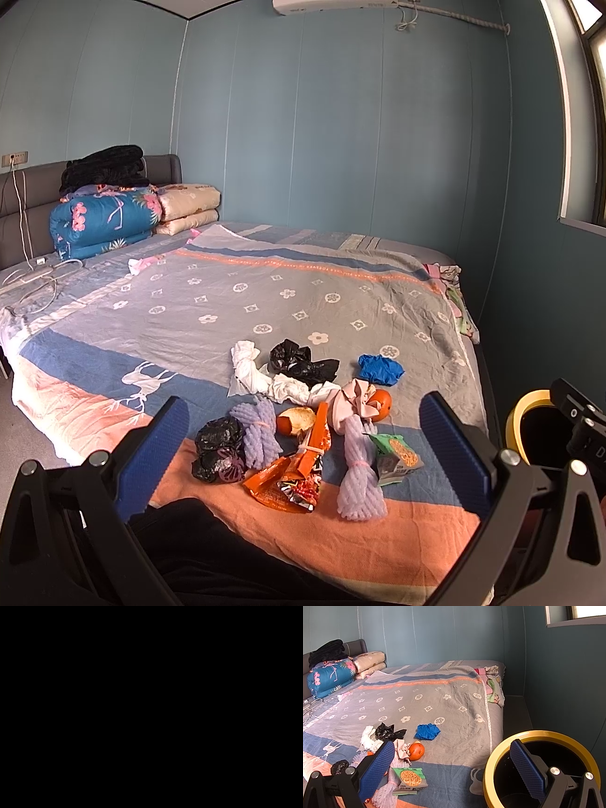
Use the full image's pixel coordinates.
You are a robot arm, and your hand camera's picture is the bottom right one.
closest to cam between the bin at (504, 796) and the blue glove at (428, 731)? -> The bin.
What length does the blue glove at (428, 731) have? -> Approximately 3.3 inches.
